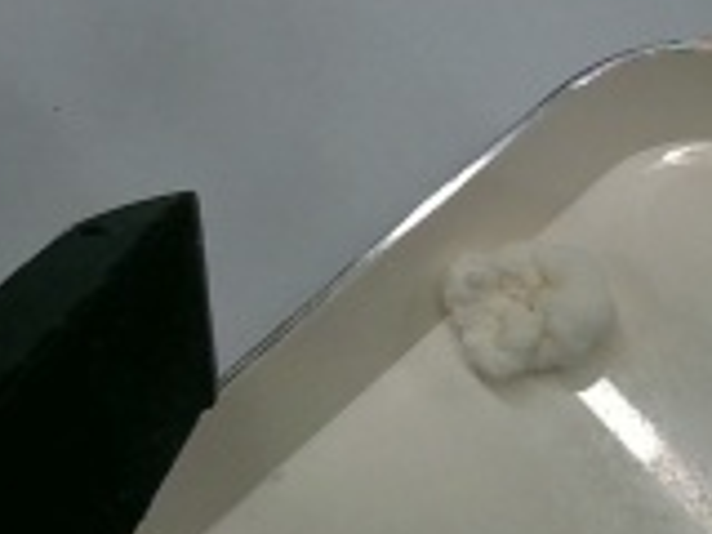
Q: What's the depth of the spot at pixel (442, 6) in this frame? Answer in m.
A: about 0.189 m
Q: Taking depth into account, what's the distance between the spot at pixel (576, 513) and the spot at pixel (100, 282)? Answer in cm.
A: about 8.2 cm
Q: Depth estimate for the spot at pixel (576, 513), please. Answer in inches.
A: about 5.4 in
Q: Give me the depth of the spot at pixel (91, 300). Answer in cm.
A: about 7.9 cm
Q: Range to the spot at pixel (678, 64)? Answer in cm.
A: about 14.6 cm
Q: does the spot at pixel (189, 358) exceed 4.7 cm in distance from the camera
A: yes
